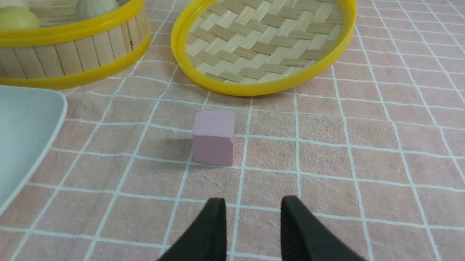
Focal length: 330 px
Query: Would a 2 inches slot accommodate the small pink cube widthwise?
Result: Yes
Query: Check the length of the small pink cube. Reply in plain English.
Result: The estimate for the length of the small pink cube is 1.8 inches.
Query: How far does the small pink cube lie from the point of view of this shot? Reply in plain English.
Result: The depth of the small pink cube is 10.8 inches.
